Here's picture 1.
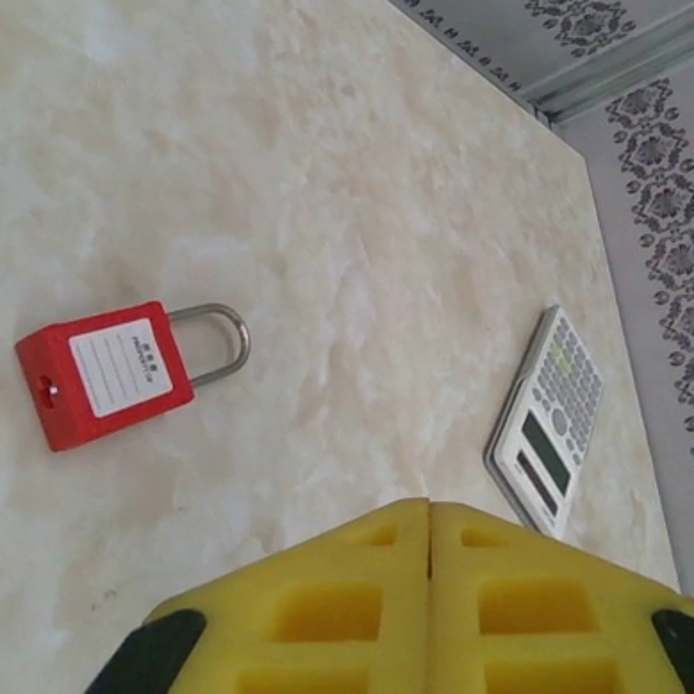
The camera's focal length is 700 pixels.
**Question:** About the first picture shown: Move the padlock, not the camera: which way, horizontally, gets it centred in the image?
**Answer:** right

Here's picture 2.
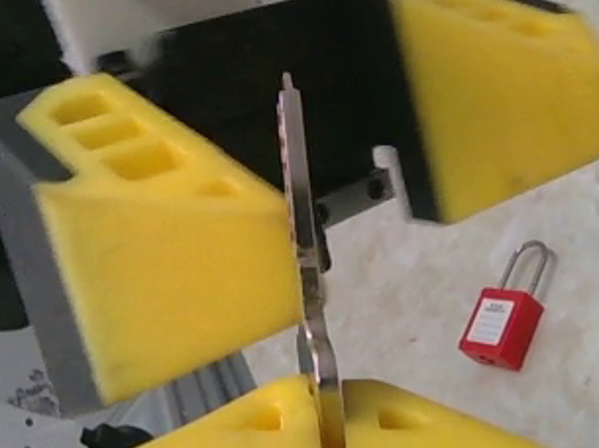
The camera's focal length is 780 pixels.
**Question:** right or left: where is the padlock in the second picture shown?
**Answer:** right

